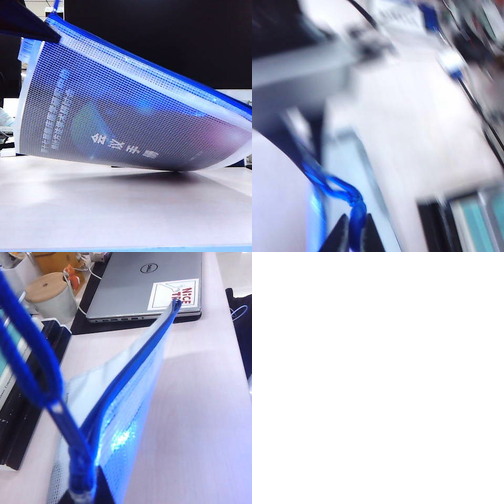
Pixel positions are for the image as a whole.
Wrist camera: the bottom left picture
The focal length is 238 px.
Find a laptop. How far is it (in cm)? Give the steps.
Position in the image: (144, 283)
Endpoints: (98, 287), (201, 287)
Apparent span = 201 - 98 = 103 px
Actual span ≈ 22.6 cm
Distance = focal length · actual span / apparent span = 238 · 22.6 / 103 = 52.2 cm
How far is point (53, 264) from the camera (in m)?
0.55
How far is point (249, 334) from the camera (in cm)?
82.4
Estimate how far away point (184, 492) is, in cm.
27.2
